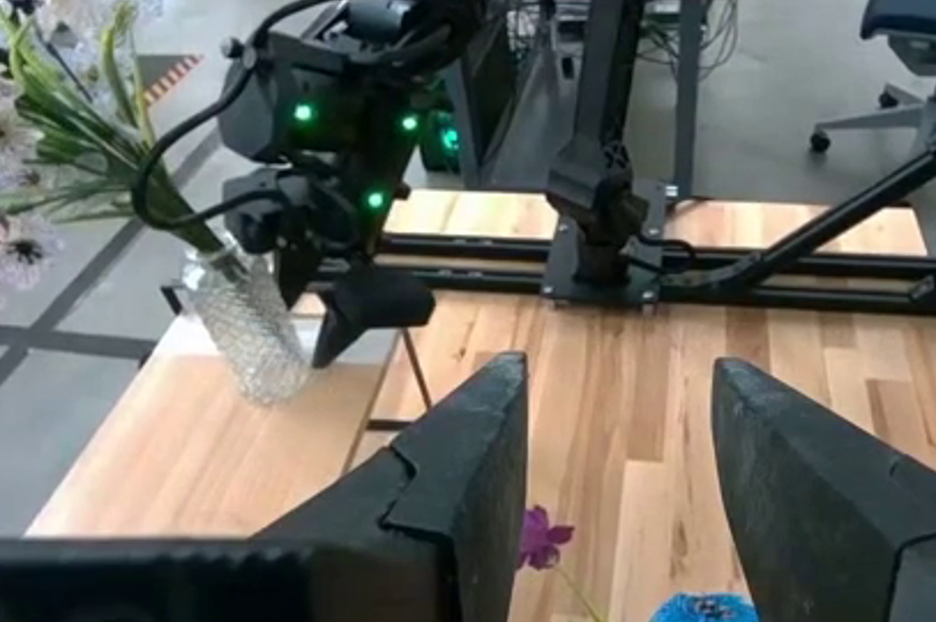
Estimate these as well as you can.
Do you know how wide the vase is?
1. 5.2 centimetres
2. 7.6 centimetres
=> 1.
Measure the purple flower at (545, 535) to the vase at (238, 305), straight line.
1. 30.0 centimetres
2. 132.6 centimetres
3. 63.1 centimetres
=> 1.
